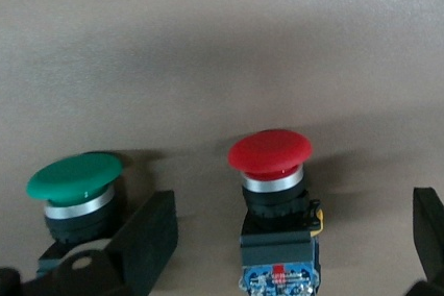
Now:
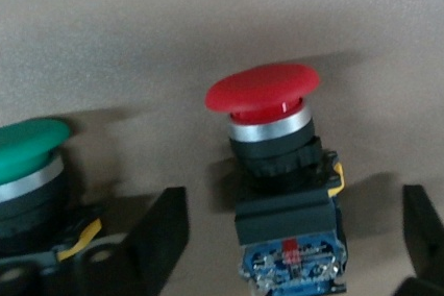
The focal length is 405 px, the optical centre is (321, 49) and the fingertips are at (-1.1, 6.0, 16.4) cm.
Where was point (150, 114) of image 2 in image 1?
[182, 156]
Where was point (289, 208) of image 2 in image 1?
[280, 243]
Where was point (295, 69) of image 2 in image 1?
[297, 138]
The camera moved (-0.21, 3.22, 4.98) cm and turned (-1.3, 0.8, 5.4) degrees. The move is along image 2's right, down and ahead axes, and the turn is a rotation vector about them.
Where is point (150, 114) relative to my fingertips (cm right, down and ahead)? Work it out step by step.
Same point in image 1: (182, 156)
Lens distortion: small
With the camera's turn undone = (182, 156) rotated by (1.3, -0.8, -5.4) degrees = (187, 160)
Parallax in y = 160 - 114 = 46 px
Pixels from centre = 160 - 49 = 111 px
Depth = (focal length × move down - pixels from centre × move ahead) / parallax = (405 × 3.22 - 111 × 4.98) / 46 = (1304.1 - 552.78) / 46 = 751.32 / 46 = 16.3 cm
Right of the camera = (x - centre x) × depth / focal length = (150 - 321) × 16.3 / 405 = -6.9 cm
Down from the camera = (y - centre y) × depth / focal length = (114 - 49) × 16.3 / 405 = 2.6 cm
Offset = (right, down, depth) - fingertips = (-6.9, 2.6, 16.3) - (-1.1, 6.0, 16.4) = (-5.8, -3.4, -0.1) cm
Would the fingertips close on that exact spot? no
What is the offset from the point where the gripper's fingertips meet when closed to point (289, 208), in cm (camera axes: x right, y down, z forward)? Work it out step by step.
Same point in image 1: (280, 243)
Lens distortion: small
With the camera's turn undone = (280, 243) rotated by (1.3, -0.8, -5.4) degrees = (293, 235)
Parallax in y = 235 - 208 = 27 px
Pixels from centre = 235 - 49 = 186 px
Depth = (focal length × move down - pixels from centre × move ahead) / parallax = (405 × 3.22 - 186 × 4.98) / 27 = (1304.1 - 926.28) / 27 = 377.82 / 27 = 14.0 cm
Right of the camera = (x - centre x) × depth / focal length = (289 - 321) × 14.0 / 405 = -1.1 cm
Down from the camera = (y - centre y) × depth / focal length = (208 - 49) × 14.0 / 405 = 5.5 cm
Offset = (right, down, depth) - fingertips = (-1.1, 5.5, 14.0) - (-1.1, 6.0, 16.4) = (0.0, -0.5, -2.4) cm
Would the fingertips close on that exact spot? yes
